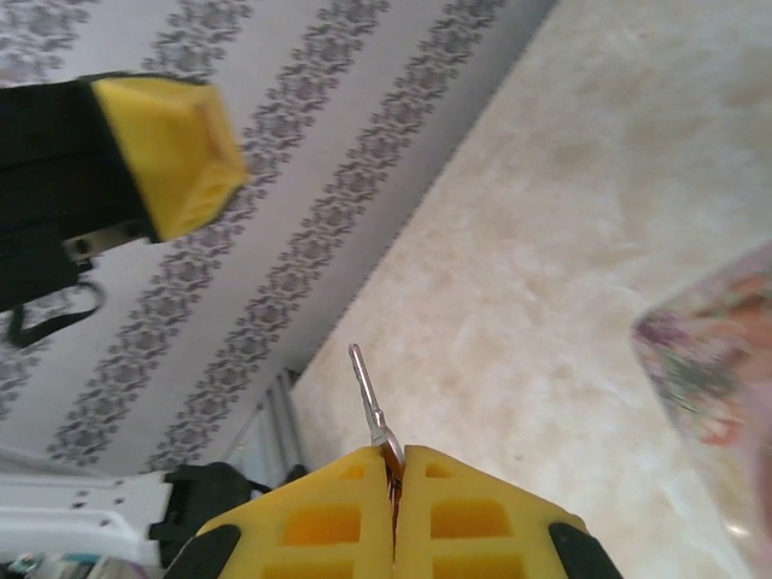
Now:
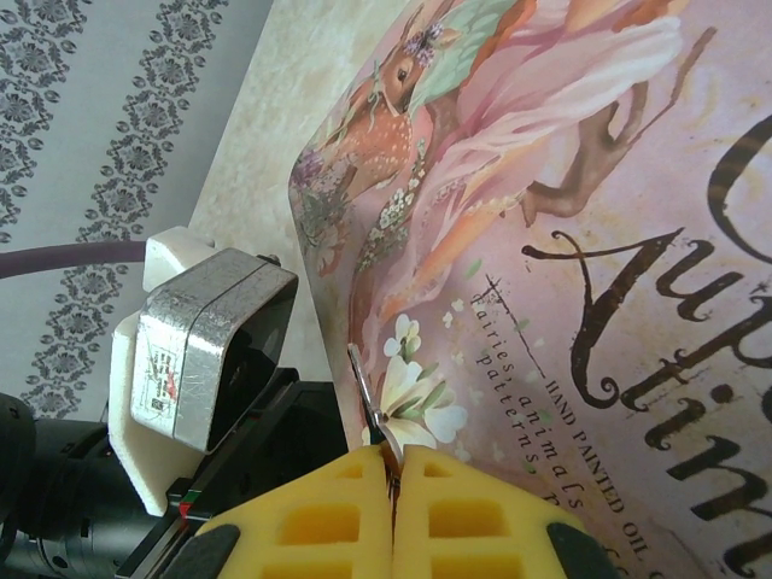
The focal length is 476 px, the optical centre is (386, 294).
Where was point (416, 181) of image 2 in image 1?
out of view
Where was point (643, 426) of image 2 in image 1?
out of view
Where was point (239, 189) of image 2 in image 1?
[462, 232]
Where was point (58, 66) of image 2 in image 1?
[320, 98]
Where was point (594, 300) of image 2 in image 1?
out of view
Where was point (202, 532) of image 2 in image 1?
on the gripper
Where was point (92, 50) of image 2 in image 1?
[349, 87]
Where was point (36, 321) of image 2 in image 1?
[239, 304]
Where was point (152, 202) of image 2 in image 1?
[357, 222]
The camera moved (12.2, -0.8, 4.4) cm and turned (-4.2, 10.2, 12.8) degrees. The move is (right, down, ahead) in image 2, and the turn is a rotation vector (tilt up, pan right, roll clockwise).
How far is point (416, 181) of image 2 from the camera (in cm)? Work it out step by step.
Same point in image 1: out of view, so can't triangulate
Depth ≈ 12.9 cm
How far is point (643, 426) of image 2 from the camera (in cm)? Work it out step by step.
Same point in image 1: out of view, so can't triangulate
Depth ≈ 7.3 cm
